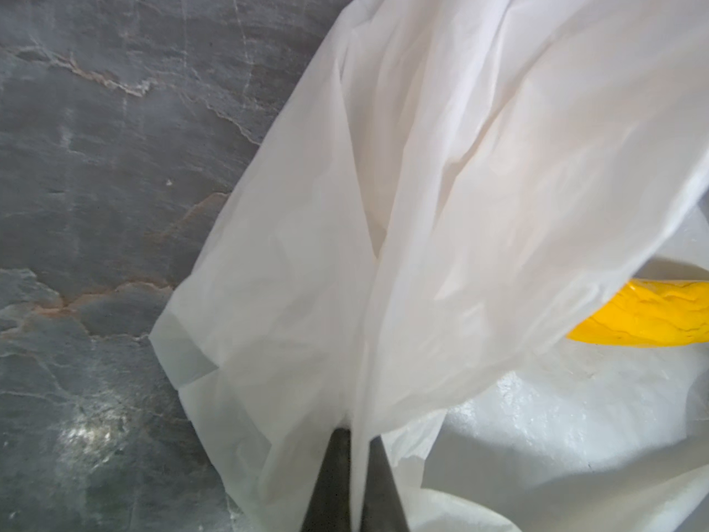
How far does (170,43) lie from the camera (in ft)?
0.39

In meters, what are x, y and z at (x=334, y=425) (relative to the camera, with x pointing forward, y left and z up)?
(0.091, 0.005, -0.035)

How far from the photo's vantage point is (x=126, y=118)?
11.5cm

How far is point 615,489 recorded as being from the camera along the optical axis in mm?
158

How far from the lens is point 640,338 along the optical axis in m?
0.15

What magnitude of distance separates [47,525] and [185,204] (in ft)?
0.30

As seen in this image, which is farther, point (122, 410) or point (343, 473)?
point (122, 410)

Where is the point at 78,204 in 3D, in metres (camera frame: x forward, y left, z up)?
(0.111, 0.083, 0.017)

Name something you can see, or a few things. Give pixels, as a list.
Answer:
- bag (487, 128)

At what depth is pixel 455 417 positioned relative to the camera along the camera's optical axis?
5.37 inches

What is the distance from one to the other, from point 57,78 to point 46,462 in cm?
10.5

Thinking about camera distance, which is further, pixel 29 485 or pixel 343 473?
pixel 29 485

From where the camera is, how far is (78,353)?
0.363 ft

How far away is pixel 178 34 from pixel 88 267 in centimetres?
7.6

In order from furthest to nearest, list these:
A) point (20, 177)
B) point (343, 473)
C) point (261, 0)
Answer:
1. point (261, 0)
2. point (20, 177)
3. point (343, 473)

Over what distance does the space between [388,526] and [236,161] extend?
0.11m

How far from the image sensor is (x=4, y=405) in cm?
10.5

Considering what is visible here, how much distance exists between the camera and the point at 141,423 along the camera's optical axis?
4.56 inches
